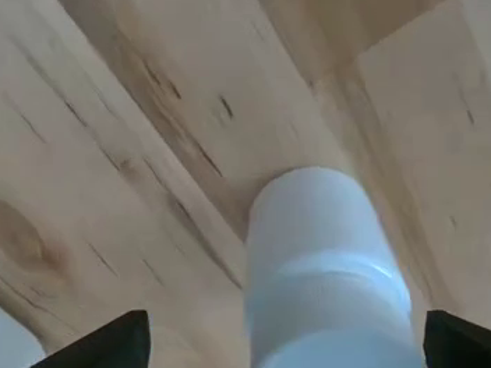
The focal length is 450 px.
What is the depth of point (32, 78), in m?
0.13
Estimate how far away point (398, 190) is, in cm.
14.4
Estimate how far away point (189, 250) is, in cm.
15.8
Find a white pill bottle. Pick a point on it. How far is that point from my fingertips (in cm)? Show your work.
Where the fingertips would meet: at (292, 328), depth ≈ 10.9 cm
White pill bottle: at (331, 305), depth ≈ 8.8 cm
Ahead = object depth - fingertip depth = 8.8 - 10.9 = -2.1 cm
Right of the fingertips ≈ 0.5 cm
Down from the fingertips ≈ -0.8 cm
Distance = √(ahead² + right² + down²) = √((-2.1)² + 0.5² + (-0.8)²) = 2.3 cm
